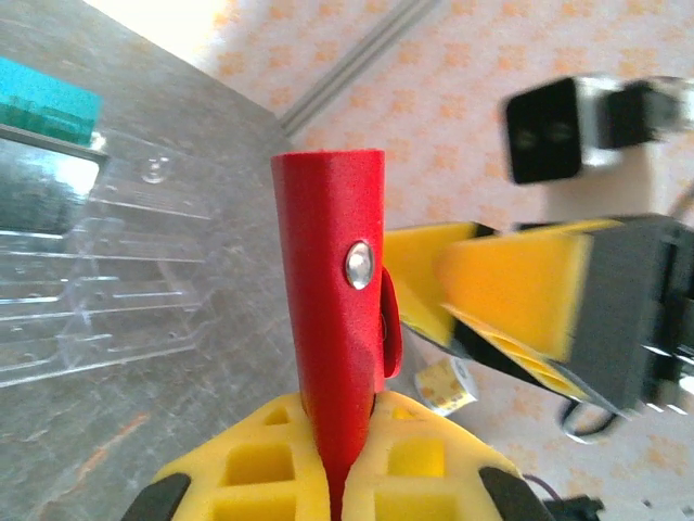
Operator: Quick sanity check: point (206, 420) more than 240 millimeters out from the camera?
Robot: yes
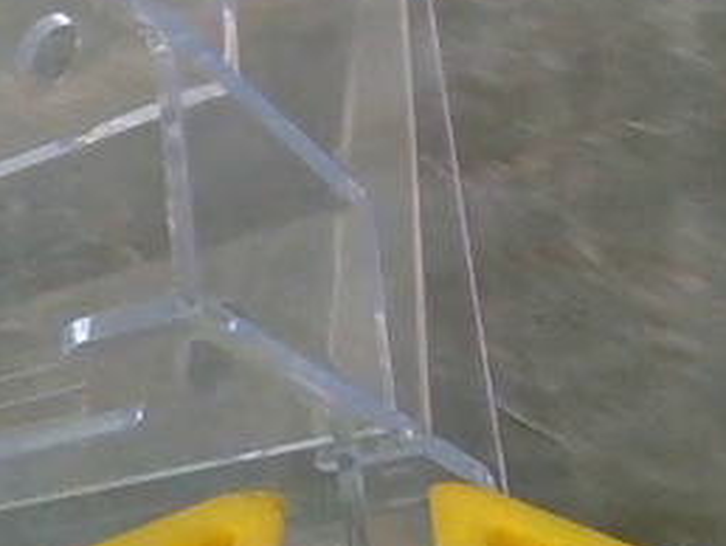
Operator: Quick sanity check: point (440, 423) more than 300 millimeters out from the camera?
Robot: no
